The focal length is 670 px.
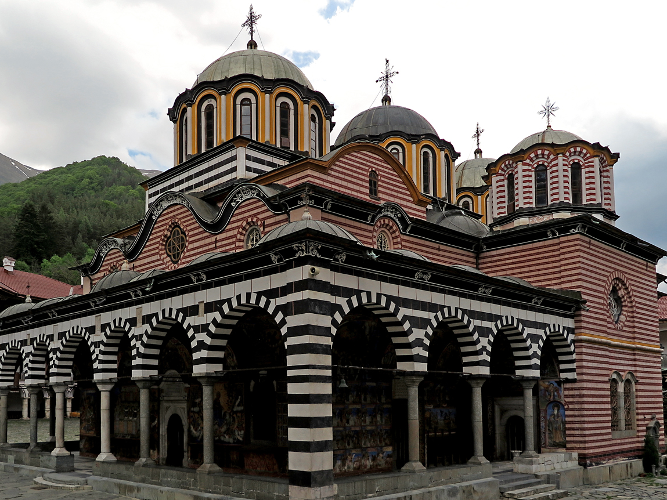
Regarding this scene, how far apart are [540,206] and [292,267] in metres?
12.7

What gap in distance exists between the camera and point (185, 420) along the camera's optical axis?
50.3 feet

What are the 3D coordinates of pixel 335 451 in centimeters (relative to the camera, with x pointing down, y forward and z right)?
(386, 1272, 3)

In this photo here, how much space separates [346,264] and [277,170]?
6.89 m

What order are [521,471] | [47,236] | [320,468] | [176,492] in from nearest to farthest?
[320,468] → [176,492] → [521,471] → [47,236]

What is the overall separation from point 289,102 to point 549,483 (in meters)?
12.9

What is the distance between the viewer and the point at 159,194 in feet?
72.9

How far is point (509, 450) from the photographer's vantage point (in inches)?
673

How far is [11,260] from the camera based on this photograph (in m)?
45.0

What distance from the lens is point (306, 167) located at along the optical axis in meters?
16.7

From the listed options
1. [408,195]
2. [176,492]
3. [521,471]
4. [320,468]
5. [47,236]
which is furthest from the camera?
[47,236]

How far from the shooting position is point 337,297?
10.7m

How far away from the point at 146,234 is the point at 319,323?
993 centimetres

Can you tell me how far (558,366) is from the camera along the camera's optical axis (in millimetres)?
16909

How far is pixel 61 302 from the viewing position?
52.2 feet

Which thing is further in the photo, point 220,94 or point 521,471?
point 220,94

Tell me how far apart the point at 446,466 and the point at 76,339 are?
9011 millimetres

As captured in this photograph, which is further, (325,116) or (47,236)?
(47,236)

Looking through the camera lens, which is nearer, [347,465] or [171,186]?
[347,465]

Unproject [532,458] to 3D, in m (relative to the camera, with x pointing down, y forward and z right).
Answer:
(4.63, 14.88, 4.40)

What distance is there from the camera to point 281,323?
1062 cm

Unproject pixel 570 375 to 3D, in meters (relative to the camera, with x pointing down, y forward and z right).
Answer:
(3.11, 16.63, 5.85)

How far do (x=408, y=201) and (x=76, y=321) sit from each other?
9403 millimetres
